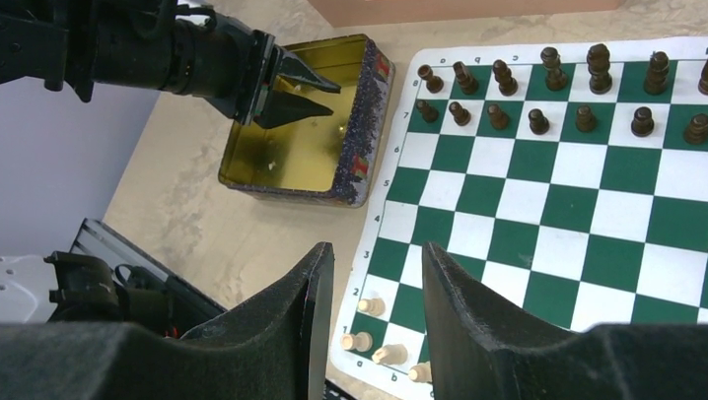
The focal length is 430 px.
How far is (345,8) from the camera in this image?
19.40 inches

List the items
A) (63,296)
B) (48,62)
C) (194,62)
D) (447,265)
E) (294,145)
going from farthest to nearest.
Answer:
(294,145) → (63,296) → (194,62) → (48,62) → (447,265)

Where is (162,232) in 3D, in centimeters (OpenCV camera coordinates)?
(-26.7, 4.5, 61.5)

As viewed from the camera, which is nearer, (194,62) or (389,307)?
(194,62)

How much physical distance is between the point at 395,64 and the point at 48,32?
307 mm

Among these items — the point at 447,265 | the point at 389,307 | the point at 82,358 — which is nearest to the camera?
the point at 82,358

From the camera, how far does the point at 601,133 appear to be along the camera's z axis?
330 mm

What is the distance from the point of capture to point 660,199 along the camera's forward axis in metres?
0.29

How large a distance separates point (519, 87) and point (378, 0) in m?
0.18

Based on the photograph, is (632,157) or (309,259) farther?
(632,157)

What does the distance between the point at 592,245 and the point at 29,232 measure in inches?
30.03

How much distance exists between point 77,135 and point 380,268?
0.56m

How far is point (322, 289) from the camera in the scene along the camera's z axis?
11.3cm

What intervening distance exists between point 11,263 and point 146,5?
0.917 ft

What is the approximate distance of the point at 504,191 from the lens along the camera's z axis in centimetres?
36.0

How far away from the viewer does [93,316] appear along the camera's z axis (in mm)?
435

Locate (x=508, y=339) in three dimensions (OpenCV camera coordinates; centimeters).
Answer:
(2.5, 2.2, 6.7)

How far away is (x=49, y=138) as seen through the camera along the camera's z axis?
66.0cm

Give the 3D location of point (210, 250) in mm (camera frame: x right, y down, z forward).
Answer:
(-179, 64, 548)

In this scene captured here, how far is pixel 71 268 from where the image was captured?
1.456ft

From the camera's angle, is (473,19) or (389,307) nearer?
(389,307)

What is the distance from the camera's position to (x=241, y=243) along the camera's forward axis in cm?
52.2

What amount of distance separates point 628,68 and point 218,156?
48.5 cm
